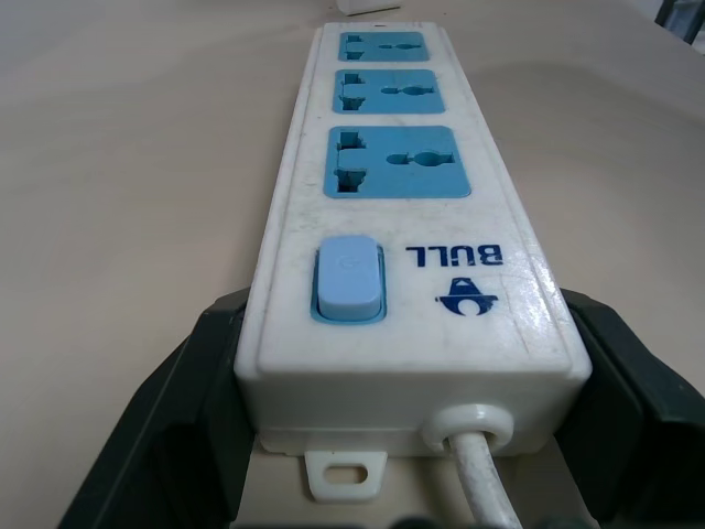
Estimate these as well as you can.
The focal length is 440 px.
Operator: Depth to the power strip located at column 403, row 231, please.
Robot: About 86 mm from the camera.
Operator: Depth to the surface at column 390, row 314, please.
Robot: About 72 mm from the camera.
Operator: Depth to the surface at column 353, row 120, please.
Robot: About 120 mm from the camera.
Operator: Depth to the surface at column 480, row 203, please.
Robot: About 92 mm from the camera.
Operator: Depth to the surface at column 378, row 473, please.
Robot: About 82 mm from the camera.
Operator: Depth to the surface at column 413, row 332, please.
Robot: About 70 mm from the camera.
